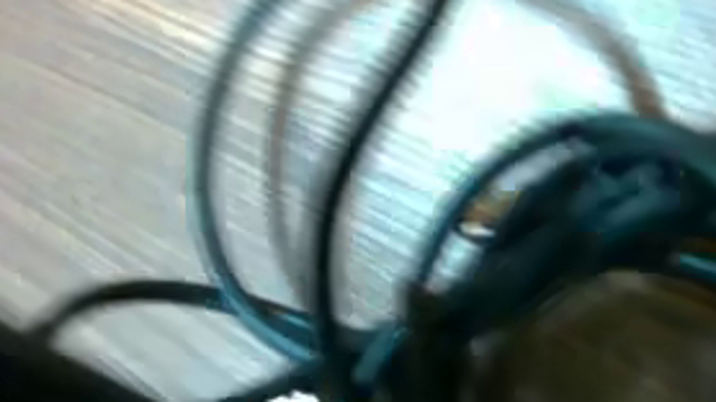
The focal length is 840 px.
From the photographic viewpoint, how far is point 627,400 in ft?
0.51

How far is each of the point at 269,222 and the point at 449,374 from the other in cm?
8.2

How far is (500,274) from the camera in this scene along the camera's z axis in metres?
0.16

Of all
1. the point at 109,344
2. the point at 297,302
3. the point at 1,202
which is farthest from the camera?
the point at 1,202

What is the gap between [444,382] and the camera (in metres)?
0.16

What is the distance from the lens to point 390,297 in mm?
198

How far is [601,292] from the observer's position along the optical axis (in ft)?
0.54

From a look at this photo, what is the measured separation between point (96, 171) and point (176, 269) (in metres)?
0.05

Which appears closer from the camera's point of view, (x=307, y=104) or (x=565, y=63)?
(x=565, y=63)

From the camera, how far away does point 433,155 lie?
0.20 metres

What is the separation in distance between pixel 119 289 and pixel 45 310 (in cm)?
3.6

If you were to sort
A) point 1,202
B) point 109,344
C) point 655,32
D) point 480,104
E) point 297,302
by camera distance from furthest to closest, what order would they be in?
point 1,202 > point 109,344 > point 297,302 > point 480,104 > point 655,32

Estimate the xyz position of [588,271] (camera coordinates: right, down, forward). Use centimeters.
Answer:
(4.3, 1.3, 15.1)

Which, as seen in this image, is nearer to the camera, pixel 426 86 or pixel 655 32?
pixel 655 32

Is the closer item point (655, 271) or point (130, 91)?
point (655, 271)

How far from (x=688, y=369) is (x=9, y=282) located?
0.757 feet

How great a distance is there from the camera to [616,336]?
0.524 feet

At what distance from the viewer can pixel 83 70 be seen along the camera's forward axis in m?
0.30

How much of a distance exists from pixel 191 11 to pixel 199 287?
0.09 m

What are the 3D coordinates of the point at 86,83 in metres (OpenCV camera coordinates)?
(-0.087, -0.038, 0.296)

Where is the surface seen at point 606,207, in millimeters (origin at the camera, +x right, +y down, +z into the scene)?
(45, 1, 146)

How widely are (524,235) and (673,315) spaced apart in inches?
1.30

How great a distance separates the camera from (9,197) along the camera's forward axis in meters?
0.31
